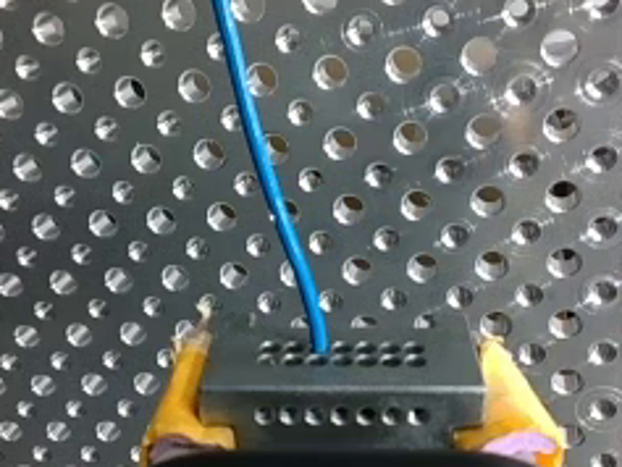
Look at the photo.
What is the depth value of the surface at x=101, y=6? The surface at x=101, y=6 sits about 22.5 cm away.
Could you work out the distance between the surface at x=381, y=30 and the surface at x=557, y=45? Best guess: 4.5 cm.
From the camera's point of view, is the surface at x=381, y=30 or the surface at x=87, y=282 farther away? The farther one is the surface at x=87, y=282.
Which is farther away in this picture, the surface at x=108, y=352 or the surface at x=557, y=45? It would be the surface at x=108, y=352.
